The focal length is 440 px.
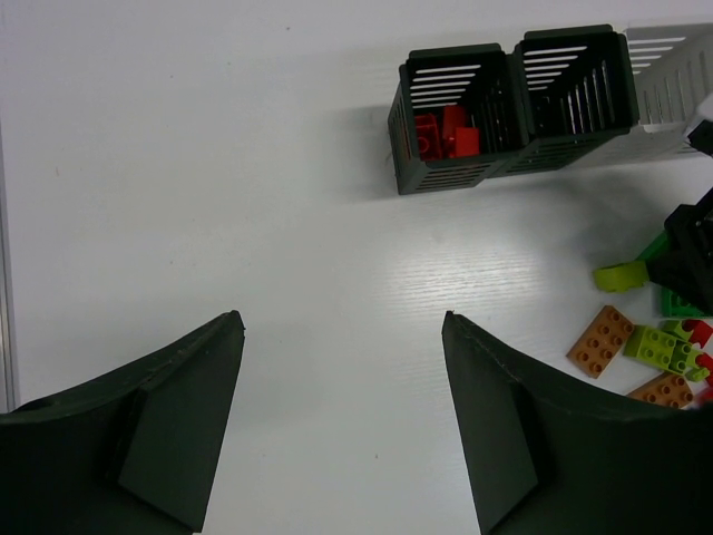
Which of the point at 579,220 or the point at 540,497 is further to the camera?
the point at 579,220

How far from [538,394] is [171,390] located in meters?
0.075

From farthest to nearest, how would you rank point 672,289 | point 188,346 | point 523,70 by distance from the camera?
1. point 672,289
2. point 523,70
3. point 188,346

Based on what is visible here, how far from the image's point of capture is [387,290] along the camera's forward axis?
402mm

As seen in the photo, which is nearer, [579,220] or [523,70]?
[523,70]

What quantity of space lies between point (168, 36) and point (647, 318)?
20.85 inches

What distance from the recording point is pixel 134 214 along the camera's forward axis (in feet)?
1.294

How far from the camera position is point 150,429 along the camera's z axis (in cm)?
8.5

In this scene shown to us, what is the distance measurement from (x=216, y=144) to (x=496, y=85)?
0.249 meters

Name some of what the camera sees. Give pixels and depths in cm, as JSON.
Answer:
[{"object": "white bin", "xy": [668, 73], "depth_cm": 37.8}]

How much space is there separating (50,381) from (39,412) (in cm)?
39.1

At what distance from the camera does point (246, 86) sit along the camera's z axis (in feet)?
1.344

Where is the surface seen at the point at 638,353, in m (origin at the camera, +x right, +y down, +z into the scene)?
(0.253, 0.078, 0.394)

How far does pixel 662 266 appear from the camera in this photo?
0.377 meters

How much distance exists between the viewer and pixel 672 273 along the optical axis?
37.0 cm

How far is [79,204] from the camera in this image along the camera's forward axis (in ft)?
1.287

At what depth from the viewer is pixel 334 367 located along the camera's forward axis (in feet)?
1.293

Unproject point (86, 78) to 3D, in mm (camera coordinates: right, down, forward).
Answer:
(-255, -176, 401)
